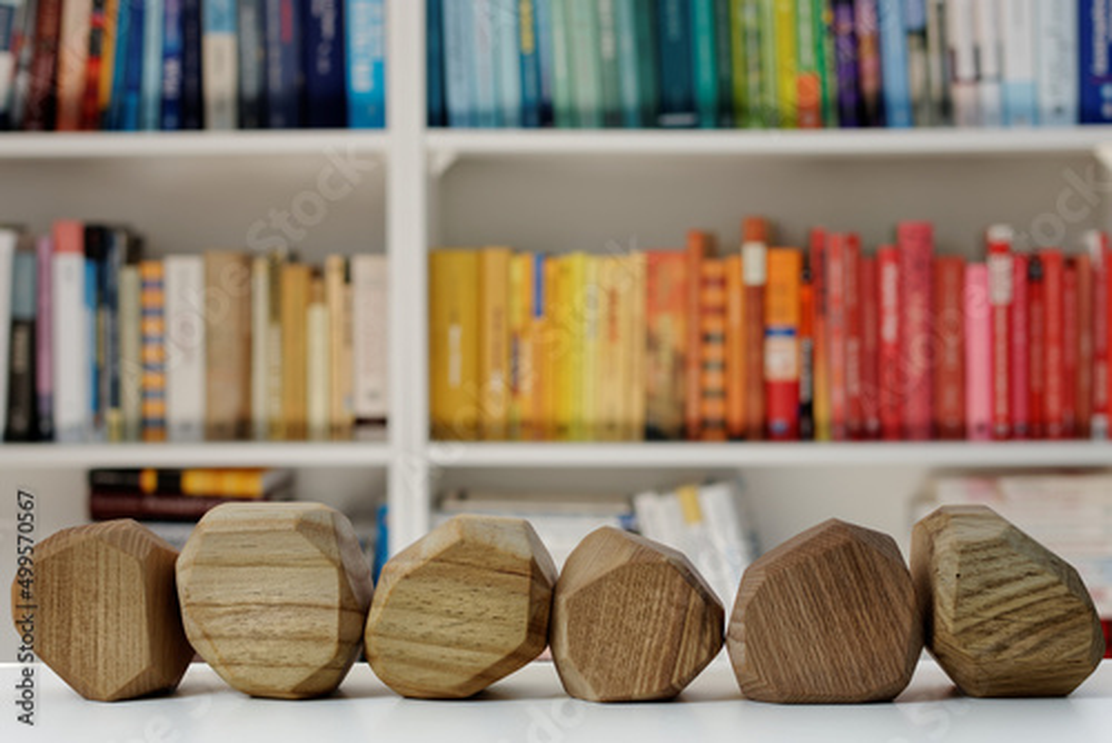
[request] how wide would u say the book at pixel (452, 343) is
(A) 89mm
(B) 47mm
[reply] B
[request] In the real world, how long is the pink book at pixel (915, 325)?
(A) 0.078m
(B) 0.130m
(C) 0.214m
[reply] C
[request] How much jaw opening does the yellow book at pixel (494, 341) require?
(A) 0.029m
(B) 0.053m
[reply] A
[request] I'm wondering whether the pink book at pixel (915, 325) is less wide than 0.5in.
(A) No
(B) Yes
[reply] A
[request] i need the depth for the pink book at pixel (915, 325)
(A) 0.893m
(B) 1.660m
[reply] B
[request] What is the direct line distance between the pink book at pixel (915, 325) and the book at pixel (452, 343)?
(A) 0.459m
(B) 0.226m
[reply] A
